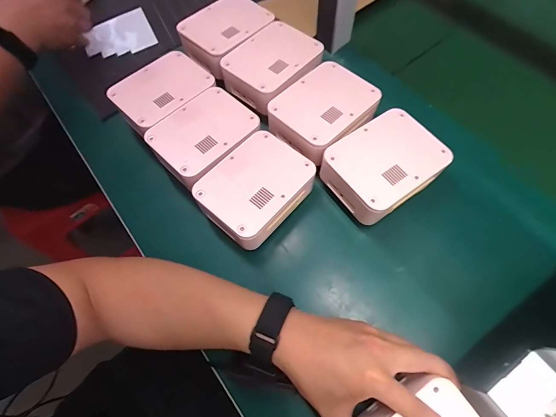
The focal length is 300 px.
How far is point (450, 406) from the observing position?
254 millimetres

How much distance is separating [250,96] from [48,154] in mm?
427

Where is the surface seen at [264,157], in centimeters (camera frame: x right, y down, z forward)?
(-1.7, -6.2, 36.6)

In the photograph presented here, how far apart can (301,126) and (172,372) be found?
1.225 feet

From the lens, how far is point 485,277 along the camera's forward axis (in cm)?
34.3

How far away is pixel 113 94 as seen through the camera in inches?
16.38

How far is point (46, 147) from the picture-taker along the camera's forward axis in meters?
0.551

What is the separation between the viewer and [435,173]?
1.107ft

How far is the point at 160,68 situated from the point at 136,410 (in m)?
0.472

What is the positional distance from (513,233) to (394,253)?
0.146 metres

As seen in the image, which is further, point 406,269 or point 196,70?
point 196,70

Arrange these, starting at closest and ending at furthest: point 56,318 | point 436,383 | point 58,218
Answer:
point 436,383
point 56,318
point 58,218

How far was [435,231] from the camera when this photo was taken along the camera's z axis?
36.8 cm

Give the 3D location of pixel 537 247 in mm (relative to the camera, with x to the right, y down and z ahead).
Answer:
(303, 46, 350)

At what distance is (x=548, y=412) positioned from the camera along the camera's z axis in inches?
8.86

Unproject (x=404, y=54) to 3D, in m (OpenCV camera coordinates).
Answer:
(0.207, -0.252, 0.490)

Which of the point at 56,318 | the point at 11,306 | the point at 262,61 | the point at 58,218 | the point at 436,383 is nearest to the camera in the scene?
the point at 436,383

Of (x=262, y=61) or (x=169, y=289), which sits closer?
(x=169, y=289)

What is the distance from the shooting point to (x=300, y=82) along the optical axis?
401mm

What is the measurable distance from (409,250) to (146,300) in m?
0.295

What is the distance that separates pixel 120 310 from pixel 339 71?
1.256ft

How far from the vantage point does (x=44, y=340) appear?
32.4 centimetres

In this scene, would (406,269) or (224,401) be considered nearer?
(406,269)
